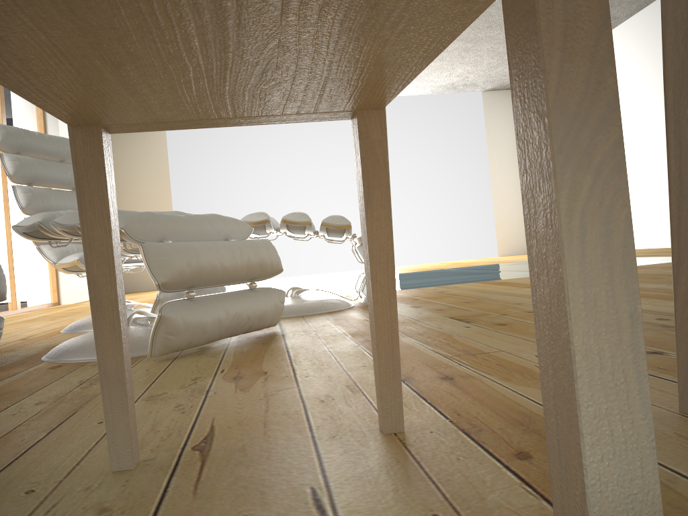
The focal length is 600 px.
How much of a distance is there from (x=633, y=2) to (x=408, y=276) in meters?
3.63

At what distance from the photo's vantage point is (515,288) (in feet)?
8.96

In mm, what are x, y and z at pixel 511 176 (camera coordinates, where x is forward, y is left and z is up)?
(8790, -2474, 941)

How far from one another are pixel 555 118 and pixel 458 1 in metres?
0.16

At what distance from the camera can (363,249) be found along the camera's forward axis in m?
0.74

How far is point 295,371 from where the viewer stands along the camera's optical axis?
3.90 feet

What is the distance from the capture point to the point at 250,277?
5.99ft

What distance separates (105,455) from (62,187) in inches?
99.4

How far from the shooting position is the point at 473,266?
5.91 meters

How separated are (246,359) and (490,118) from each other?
8.02 meters

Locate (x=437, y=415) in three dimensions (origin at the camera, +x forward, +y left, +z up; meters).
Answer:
(0.79, -0.12, -0.23)

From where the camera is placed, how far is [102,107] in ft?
1.91

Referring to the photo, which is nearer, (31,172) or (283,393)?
(283,393)

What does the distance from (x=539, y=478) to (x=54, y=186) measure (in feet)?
9.47

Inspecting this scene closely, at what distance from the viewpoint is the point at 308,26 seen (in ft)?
1.41

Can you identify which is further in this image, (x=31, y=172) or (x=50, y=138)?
(x=50, y=138)

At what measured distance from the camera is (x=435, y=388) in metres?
0.94

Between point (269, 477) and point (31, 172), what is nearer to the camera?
point (269, 477)

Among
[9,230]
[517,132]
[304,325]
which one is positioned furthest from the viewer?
[9,230]

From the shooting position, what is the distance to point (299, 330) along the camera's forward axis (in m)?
1.87

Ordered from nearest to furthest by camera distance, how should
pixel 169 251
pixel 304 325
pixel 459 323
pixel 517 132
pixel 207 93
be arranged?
pixel 517 132 → pixel 207 93 → pixel 169 251 → pixel 459 323 → pixel 304 325

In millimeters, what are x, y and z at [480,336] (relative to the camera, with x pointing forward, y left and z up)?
(1424, -325, -230)

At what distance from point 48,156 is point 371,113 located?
2.71m
